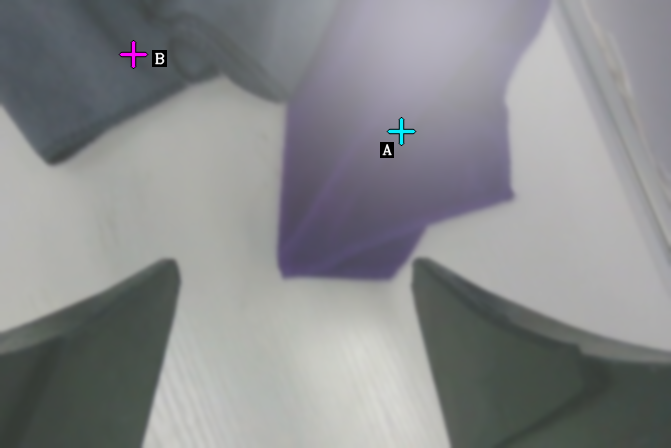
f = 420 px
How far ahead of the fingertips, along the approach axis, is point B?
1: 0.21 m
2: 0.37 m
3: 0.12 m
3
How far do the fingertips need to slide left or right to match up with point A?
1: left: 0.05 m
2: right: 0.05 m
2
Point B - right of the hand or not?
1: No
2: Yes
1
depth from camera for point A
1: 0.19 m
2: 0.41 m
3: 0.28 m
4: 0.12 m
1
